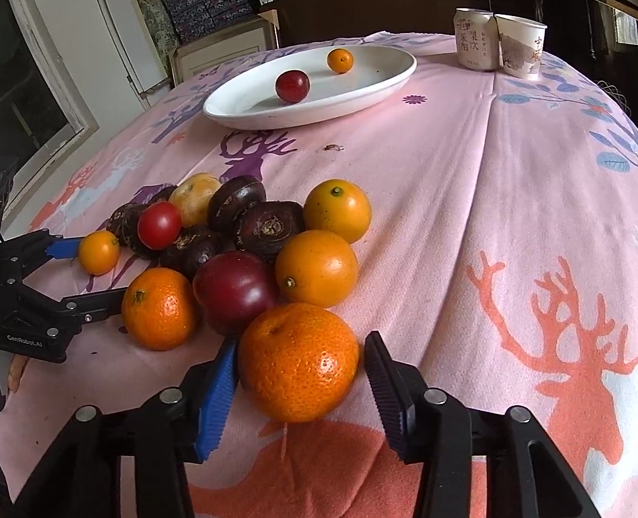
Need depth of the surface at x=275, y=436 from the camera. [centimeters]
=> About 10.9 centimeters.
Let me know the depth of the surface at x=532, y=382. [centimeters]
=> It's 9.7 centimeters away.
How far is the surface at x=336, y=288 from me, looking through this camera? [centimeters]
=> It's 12.8 centimeters away.
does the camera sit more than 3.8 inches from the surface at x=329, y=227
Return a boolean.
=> True
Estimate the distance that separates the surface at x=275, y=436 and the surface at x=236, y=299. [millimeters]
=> Straight line: 61 millimeters.
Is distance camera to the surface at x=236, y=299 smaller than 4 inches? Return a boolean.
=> False
